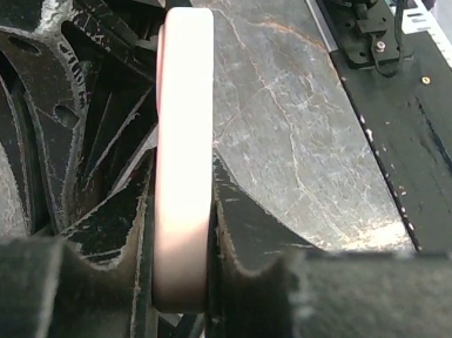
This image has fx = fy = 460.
Quick one: is the phone under 2.4 cm wide? True or false?

true

From this vantage point, how far off is the phone (cm)? Roughly is fine. Reply in plain English.

The camera is 10 cm from the phone.

What's the overall length of the phone (cm)? Roughly is fine. Reply in plain English.

7 cm or so.

